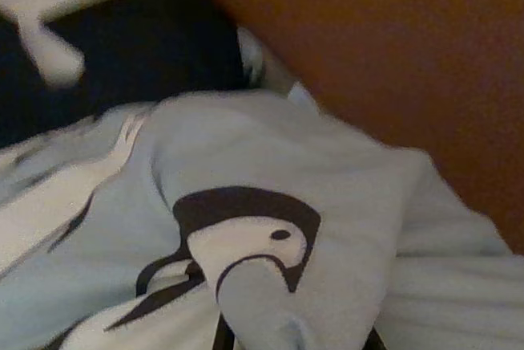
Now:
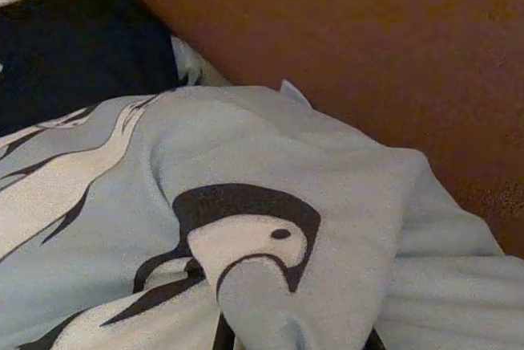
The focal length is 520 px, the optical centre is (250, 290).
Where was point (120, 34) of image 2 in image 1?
[187, 27]
